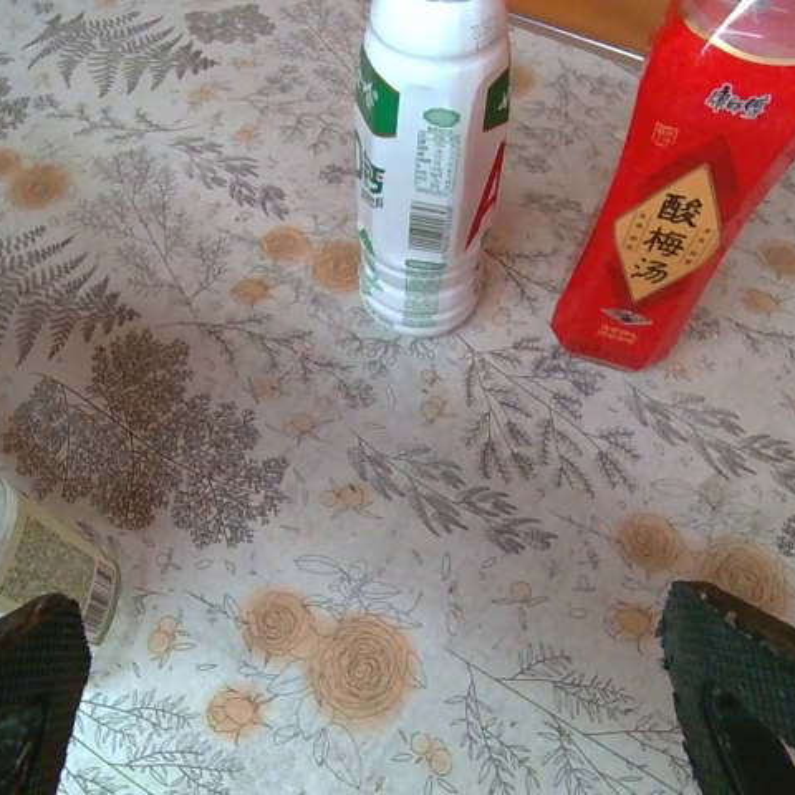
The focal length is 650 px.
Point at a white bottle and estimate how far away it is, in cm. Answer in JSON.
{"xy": [434, 57], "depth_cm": 21.4}
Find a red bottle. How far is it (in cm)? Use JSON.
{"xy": [747, 78], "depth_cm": 19.4}
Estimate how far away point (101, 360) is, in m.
0.353
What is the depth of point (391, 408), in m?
0.333
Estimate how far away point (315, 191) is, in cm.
40.9
